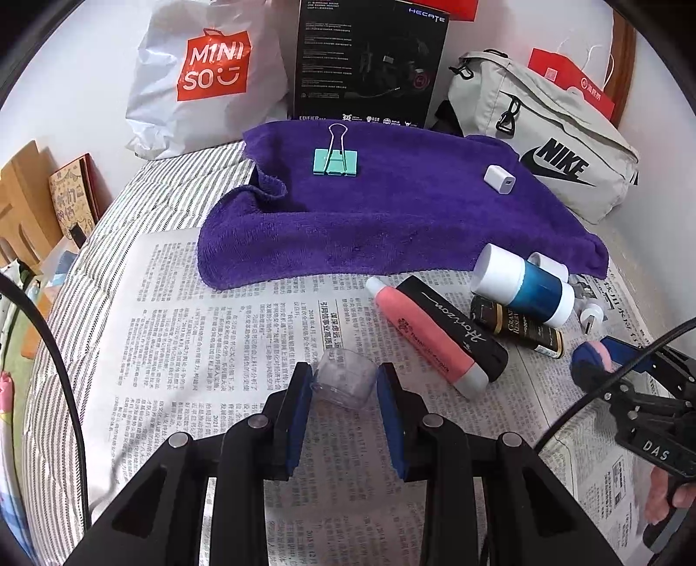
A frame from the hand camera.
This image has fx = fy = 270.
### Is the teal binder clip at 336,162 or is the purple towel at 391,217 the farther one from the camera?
The teal binder clip.

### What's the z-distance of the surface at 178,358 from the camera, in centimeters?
Approximately 12.4 centimeters.

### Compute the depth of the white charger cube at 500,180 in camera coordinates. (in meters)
Approximately 0.254 meters.

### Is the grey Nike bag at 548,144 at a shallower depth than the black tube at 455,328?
No.

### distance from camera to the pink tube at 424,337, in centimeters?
Approximately 13.4 centimeters.

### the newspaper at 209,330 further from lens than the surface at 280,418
Yes.

